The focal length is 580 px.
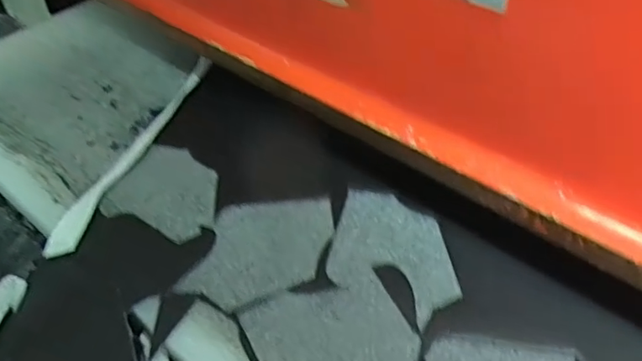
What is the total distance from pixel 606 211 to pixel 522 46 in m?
0.130

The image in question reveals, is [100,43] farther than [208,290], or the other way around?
[100,43]

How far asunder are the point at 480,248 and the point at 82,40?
0.535m

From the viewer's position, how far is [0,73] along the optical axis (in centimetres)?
68.2

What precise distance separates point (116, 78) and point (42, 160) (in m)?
0.131

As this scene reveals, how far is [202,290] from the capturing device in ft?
1.520

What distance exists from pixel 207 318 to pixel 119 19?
0.442 metres

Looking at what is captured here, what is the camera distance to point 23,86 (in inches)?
25.55

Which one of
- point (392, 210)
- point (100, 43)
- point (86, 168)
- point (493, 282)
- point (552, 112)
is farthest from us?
point (100, 43)

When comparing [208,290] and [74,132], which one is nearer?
[208,290]

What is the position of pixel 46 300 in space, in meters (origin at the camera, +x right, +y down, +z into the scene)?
(-0.227, 0.099, 0.481)

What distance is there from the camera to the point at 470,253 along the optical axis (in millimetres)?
481

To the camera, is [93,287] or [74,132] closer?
[93,287]

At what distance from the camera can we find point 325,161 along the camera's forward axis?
0.538m

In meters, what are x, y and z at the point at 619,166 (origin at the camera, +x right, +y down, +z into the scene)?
(0.198, -0.009, 0.386)

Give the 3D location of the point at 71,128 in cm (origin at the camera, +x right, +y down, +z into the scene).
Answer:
(-26.1, -5.5, 60.6)

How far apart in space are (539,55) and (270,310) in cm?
26.8

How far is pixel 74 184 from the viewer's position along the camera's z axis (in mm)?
560

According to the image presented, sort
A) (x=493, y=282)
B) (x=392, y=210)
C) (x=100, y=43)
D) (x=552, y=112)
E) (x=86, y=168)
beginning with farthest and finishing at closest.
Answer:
1. (x=100, y=43)
2. (x=86, y=168)
3. (x=392, y=210)
4. (x=493, y=282)
5. (x=552, y=112)

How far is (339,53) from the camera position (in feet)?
1.626

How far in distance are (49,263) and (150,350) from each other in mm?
137

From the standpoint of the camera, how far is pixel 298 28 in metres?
0.519

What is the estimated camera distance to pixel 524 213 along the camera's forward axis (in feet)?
1.413
